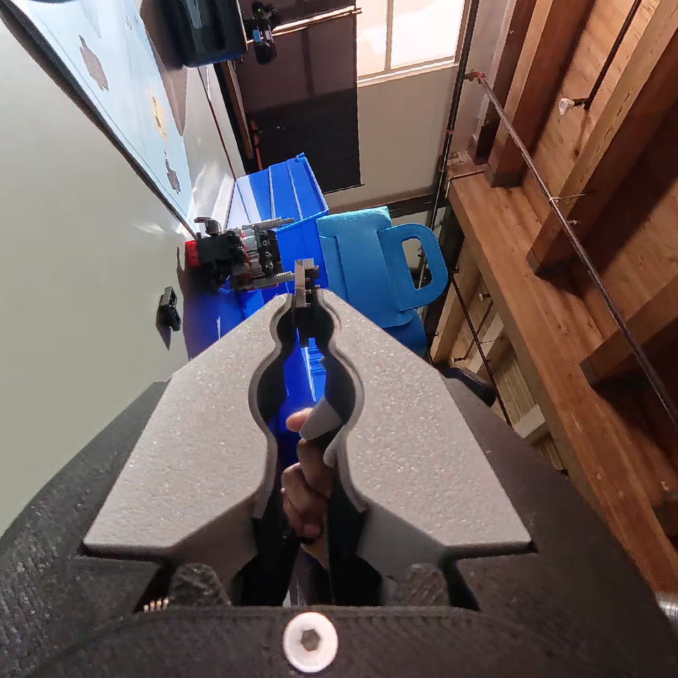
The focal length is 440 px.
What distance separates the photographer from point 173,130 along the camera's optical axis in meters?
0.30

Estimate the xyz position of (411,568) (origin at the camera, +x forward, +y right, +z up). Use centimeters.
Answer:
(6.4, 1.0, -3.3)

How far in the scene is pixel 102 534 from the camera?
6.3cm

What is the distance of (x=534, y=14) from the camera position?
147.31 inches

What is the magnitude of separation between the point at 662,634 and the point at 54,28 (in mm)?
216

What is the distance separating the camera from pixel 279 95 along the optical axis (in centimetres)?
406.2

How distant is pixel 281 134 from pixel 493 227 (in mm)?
2426

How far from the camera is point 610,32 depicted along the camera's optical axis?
3.44 metres

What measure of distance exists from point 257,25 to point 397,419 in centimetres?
294.9

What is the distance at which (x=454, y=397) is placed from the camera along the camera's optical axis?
0.303 feet

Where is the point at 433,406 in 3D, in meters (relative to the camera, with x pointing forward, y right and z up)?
(0.090, 0.018, -0.014)

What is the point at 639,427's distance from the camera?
388.1 centimetres

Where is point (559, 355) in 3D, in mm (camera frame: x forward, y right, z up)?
(4209, 1982, -155)

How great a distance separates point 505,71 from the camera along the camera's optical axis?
440.3 centimetres

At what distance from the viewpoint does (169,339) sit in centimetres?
20.8
